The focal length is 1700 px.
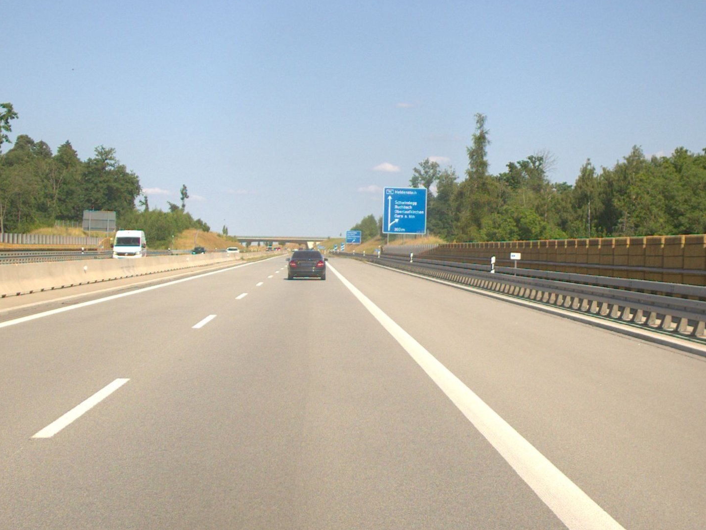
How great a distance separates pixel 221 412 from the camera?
1543 centimetres

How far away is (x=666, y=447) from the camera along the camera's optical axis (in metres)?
13.1

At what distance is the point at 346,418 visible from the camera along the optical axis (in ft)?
49.3

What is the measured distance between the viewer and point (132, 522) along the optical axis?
937 cm

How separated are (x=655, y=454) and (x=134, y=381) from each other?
7660mm

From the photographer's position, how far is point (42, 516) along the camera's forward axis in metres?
9.62

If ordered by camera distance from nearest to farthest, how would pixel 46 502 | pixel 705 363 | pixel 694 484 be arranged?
1. pixel 46 502
2. pixel 694 484
3. pixel 705 363

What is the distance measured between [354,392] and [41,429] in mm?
4581

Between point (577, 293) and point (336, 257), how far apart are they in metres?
33.6

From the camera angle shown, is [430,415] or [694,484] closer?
[694,484]

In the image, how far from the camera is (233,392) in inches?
690

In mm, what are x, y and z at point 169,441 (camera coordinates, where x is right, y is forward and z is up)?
(-1427, 13246, -1366)

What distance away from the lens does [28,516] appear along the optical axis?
9.56m

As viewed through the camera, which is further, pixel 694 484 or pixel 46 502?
pixel 694 484

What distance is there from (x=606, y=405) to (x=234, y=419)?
383cm

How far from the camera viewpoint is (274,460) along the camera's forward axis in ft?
39.6

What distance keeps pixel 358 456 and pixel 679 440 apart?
2.83m

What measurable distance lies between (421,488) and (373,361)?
450 inches

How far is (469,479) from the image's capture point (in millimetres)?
11306

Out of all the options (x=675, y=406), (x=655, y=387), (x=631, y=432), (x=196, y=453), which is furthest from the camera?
(x=655, y=387)

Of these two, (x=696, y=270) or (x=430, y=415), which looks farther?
(x=696, y=270)

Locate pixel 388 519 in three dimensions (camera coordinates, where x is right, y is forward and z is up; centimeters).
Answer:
(20, 952, -141)

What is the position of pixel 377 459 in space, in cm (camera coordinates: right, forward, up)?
(18, 1222, -139)
